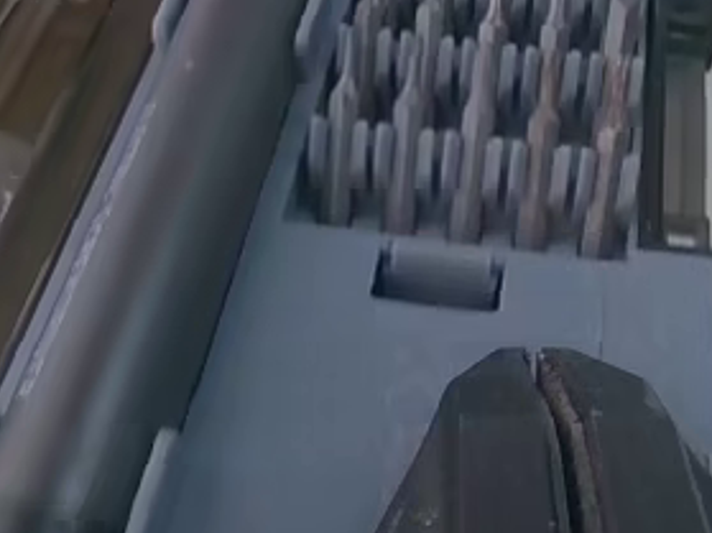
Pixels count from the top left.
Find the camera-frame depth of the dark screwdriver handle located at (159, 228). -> Approx. 4.2 inches.
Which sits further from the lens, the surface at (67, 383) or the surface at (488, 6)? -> The surface at (488, 6).
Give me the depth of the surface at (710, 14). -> Approx. 5.5 inches.
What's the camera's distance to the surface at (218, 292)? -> Approx. 4.3 inches.
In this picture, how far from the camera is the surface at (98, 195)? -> Approx. 4.7 inches.
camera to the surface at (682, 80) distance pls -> Approx. 5.3 inches.
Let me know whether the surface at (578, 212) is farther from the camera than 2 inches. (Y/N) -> Y.
